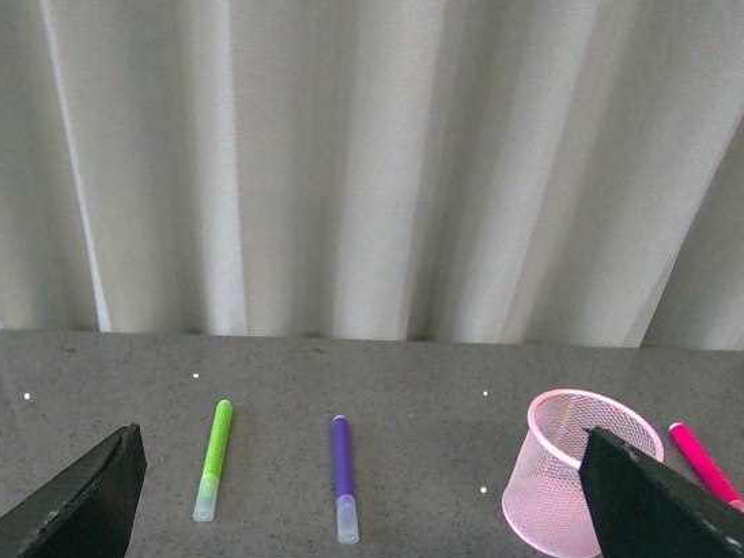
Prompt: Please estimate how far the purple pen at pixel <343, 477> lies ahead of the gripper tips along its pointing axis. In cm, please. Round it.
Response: Looking down the gripper's axis, the fingertips are behind the purple pen at pixel <343, 477> by 26 cm.

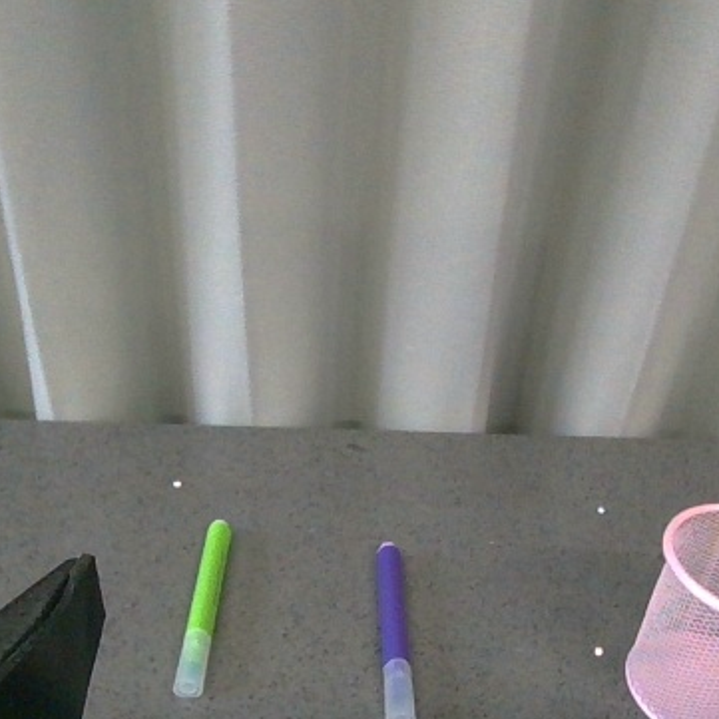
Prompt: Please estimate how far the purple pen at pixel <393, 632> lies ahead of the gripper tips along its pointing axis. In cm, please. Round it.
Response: Looking down the gripper's axis, the fingertips are behind the purple pen at pixel <393, 632> by 26 cm.

